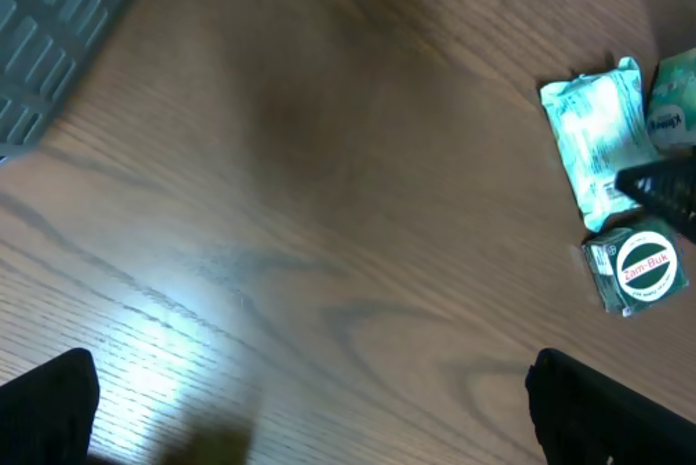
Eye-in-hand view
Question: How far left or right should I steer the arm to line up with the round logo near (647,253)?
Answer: right 270 mm

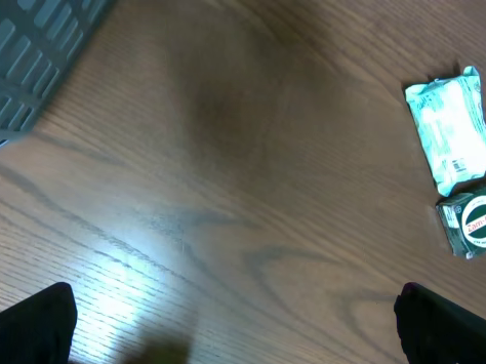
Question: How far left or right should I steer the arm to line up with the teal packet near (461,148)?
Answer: right 236 mm

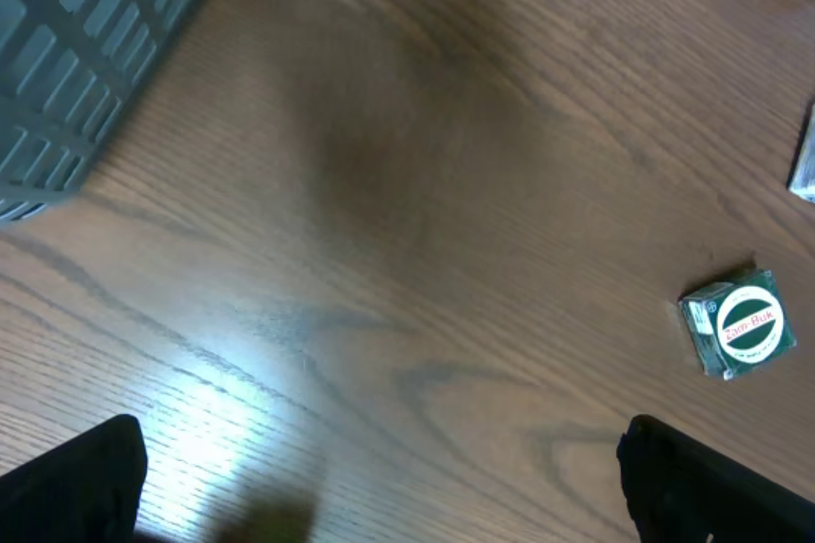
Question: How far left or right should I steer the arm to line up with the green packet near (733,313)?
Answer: right 256 mm

